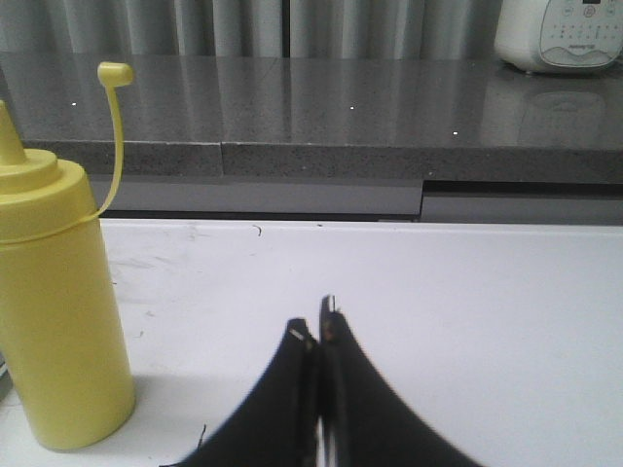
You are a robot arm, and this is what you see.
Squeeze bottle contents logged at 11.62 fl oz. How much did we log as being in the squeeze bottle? It was logged at 11.62 fl oz.
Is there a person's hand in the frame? No, none visible.
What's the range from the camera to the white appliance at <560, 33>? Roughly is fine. 81 cm.
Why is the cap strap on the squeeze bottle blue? It isn't blue, the strap is yellow.
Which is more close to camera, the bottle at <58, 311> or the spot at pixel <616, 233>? The bottle at <58, 311>.
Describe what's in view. A yellow squeeze bottle stands on a white surface in front of a dark, shiny counter with a white appliance on it, and dark gripper tips poke in from the bottom.
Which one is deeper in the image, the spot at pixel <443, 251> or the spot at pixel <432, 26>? The spot at pixel <432, 26>.
